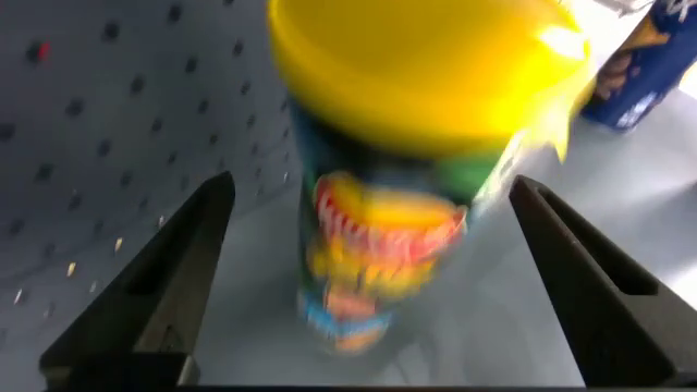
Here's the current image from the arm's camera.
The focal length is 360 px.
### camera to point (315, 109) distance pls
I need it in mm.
I'd estimate 75 mm.

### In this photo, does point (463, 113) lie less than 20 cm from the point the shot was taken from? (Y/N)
Y

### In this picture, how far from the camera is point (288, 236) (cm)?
Estimated at 28 cm.

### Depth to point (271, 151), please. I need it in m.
Roughly 0.28 m.

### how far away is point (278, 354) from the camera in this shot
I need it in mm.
231 mm, roughly.

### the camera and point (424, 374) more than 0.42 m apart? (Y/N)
N

